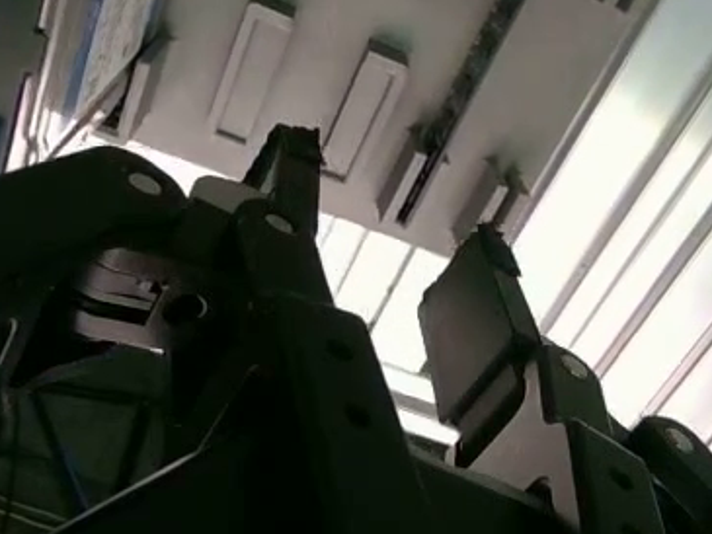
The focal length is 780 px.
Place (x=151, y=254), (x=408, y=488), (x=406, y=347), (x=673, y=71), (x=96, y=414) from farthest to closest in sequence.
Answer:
(x=96, y=414)
(x=406, y=347)
(x=673, y=71)
(x=151, y=254)
(x=408, y=488)

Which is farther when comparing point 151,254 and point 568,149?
point 568,149

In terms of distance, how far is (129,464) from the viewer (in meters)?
1.33

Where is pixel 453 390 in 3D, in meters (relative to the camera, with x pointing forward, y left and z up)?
(0.132, -0.016, -0.021)

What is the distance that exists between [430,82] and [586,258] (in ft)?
0.38

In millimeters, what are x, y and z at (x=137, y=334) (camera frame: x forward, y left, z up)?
(103, 29, -9)

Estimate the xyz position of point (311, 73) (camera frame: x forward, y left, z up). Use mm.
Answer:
(301, 18, 76)

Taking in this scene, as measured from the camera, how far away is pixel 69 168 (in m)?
0.10

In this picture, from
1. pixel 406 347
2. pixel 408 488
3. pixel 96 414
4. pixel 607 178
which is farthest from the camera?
pixel 96 414

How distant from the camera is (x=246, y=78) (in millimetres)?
295

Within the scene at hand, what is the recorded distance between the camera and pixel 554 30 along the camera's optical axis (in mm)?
298

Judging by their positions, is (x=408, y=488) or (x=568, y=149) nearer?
(x=408, y=488)

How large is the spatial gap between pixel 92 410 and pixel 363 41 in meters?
1.23

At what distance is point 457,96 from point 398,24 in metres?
0.04

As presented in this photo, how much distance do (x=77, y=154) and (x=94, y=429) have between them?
138.9 centimetres

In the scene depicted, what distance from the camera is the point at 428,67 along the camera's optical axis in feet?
0.99

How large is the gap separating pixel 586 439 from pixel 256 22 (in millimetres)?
227

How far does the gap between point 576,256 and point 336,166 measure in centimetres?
12.3

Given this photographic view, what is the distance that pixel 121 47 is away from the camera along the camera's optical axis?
0.768ft

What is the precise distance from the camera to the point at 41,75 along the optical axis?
0.518 feet

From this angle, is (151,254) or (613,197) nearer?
(151,254)

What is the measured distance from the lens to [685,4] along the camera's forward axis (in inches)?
11.91

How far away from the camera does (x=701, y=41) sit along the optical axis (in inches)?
12.19
